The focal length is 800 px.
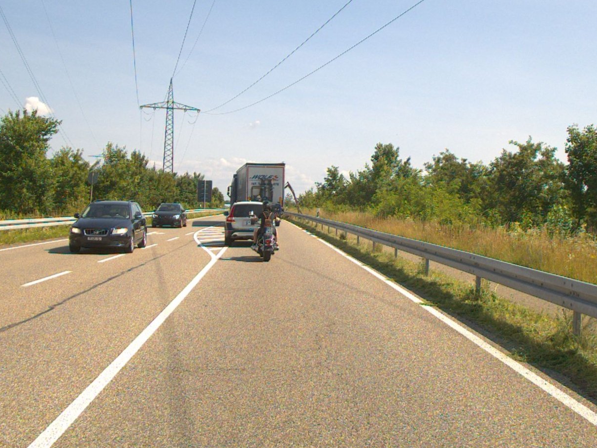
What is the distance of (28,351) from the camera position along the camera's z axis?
797 cm

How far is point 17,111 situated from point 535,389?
41229 millimetres

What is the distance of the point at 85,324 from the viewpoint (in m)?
9.73

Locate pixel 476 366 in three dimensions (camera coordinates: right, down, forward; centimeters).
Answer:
(167, 128, 752)

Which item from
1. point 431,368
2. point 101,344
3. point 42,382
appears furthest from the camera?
point 101,344

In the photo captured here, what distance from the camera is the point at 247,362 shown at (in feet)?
24.7

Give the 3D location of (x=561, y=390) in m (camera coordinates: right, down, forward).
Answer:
(2.15, 1.30, 6.54)

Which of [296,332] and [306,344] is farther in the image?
[296,332]

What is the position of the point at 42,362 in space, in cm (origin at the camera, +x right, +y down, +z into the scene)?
(-239, 124, 745)

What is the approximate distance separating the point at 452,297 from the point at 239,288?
12.4 ft

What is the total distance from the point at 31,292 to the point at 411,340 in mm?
7011

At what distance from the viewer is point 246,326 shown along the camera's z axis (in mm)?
9905

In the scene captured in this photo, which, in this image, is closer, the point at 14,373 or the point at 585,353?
the point at 14,373

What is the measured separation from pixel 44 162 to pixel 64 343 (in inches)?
1448

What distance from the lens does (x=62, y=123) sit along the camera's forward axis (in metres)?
44.0

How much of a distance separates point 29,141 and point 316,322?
37.0m

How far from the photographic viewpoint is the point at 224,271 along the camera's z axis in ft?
58.0

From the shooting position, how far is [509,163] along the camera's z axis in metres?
46.0

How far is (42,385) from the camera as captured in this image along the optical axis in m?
6.62

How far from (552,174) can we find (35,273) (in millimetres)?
36237

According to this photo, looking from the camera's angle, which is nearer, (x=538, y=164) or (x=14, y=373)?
(x=14, y=373)

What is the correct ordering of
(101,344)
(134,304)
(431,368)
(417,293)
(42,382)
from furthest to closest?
(417,293) > (134,304) > (101,344) > (431,368) > (42,382)

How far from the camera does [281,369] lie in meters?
7.39
